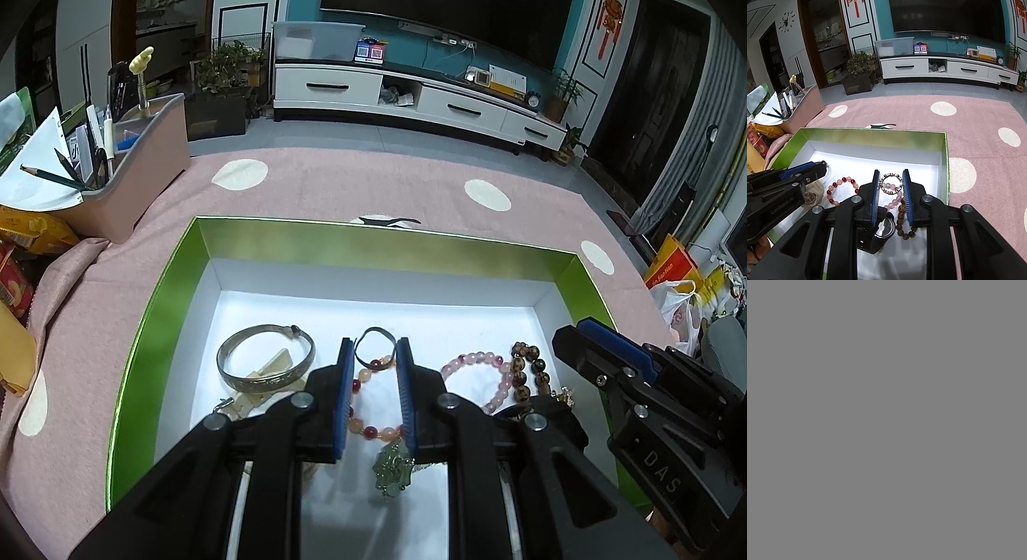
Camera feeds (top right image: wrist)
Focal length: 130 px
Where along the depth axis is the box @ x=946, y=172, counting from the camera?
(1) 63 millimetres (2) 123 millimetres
2
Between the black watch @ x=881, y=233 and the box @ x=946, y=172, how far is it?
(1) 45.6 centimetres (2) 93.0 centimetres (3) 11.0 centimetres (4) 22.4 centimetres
3
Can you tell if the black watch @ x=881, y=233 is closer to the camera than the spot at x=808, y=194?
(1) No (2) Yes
2
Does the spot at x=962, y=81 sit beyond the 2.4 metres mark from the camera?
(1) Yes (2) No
2
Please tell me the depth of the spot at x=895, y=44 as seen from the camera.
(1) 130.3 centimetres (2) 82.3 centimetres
1
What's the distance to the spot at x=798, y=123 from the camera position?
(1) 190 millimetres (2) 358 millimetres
2
